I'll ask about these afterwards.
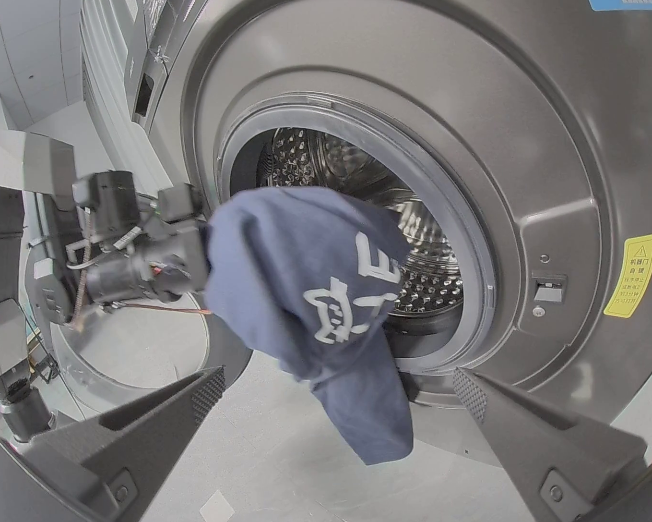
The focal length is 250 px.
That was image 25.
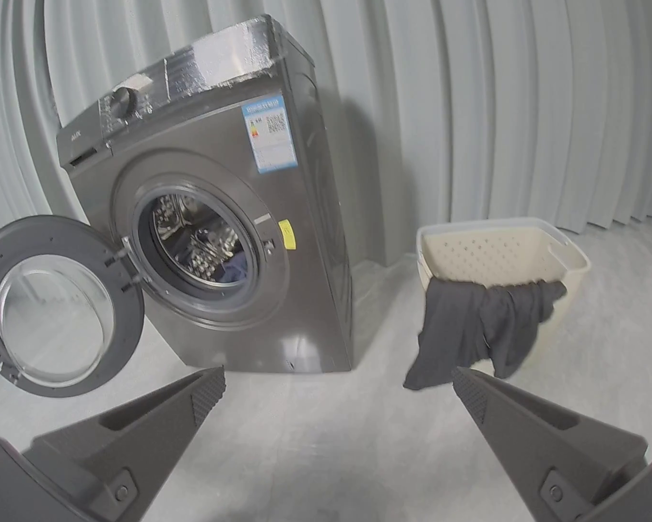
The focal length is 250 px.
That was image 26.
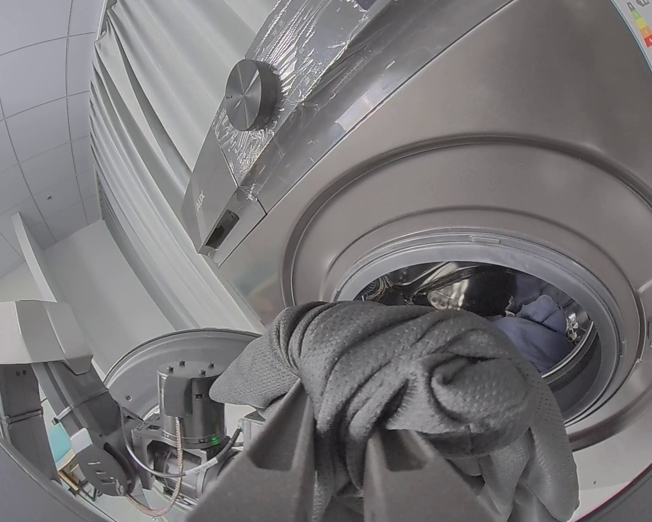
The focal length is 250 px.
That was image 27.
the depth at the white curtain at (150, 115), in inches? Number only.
42.3

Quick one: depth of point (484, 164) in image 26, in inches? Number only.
31.6

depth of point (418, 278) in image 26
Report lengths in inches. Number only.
39.4

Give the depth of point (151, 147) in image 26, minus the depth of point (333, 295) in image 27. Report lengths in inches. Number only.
3.8

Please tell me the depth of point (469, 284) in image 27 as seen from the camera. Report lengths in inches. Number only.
21.0

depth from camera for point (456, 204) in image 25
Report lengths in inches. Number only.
4.9

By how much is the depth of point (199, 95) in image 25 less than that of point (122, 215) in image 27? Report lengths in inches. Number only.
64.3

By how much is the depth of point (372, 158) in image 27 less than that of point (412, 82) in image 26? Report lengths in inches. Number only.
21.9

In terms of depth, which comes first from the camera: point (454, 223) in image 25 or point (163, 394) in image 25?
point (163, 394) in image 25

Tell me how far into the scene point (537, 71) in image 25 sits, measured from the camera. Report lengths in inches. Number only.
2.4

